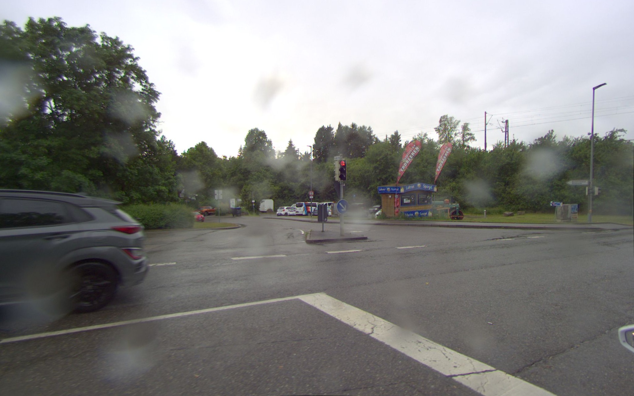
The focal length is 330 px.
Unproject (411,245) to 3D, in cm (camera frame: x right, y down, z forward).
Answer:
(308, 146, 1088)

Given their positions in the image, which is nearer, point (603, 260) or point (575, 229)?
point (603, 260)

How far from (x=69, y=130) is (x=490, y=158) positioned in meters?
47.6

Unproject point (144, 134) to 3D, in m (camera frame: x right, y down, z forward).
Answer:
(-12.14, -4.42, 22.57)

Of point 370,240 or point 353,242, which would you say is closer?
point 353,242

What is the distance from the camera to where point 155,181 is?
72.4ft

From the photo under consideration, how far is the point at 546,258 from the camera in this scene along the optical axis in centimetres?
881

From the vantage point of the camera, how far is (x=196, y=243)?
16.4ft

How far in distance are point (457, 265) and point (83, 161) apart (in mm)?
22171

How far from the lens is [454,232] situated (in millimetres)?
15515

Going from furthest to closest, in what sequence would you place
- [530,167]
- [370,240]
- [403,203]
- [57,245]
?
[530,167]
[403,203]
[370,240]
[57,245]

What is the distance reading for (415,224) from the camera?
19709 mm

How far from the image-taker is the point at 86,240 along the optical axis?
4.20m

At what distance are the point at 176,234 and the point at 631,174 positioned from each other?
2029 inches

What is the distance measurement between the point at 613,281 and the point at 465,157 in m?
48.9

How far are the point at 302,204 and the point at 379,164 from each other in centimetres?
1810

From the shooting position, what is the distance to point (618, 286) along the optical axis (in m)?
5.98

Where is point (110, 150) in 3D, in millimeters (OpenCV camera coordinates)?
(-13040, -2968, 20270)

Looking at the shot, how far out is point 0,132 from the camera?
1712 centimetres

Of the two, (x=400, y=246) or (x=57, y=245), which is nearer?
(x=57, y=245)

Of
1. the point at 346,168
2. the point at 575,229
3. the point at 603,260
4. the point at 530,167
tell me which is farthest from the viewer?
the point at 346,168

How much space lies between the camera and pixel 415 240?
12.4 metres

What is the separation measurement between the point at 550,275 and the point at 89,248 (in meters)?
8.22
